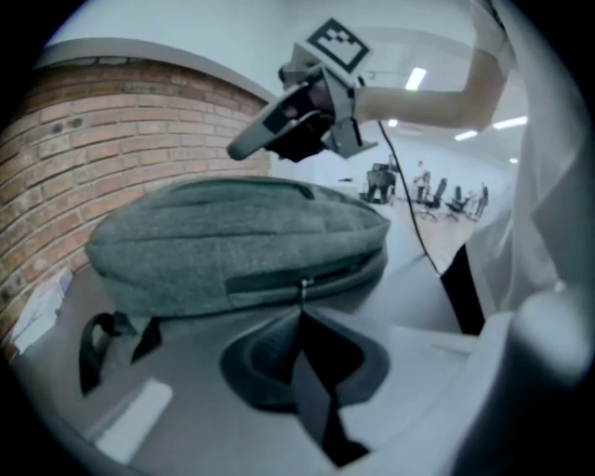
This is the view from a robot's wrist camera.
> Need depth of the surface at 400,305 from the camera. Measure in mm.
132 mm
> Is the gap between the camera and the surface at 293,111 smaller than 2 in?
no
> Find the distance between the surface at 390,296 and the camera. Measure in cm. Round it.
15 cm
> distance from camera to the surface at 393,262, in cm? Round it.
21 cm
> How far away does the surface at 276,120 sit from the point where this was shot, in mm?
110 mm
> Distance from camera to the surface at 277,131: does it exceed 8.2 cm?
yes
